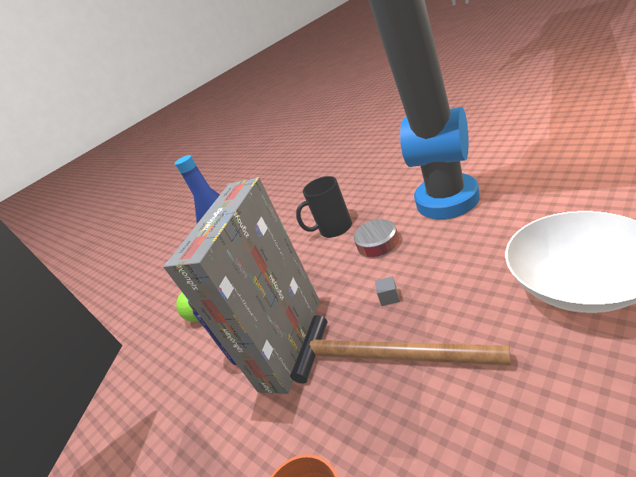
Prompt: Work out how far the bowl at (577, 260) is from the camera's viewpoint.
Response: 0.591 meters.

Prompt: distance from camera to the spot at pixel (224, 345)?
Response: 0.546 meters.

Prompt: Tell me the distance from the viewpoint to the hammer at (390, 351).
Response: 0.558 meters.

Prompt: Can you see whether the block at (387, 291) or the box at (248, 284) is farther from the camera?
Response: The block.

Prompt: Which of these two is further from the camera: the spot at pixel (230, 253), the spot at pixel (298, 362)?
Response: The spot at pixel (298, 362).

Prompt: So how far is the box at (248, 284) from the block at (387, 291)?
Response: 0.236 meters.

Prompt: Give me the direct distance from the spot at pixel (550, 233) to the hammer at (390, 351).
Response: 0.308 meters.

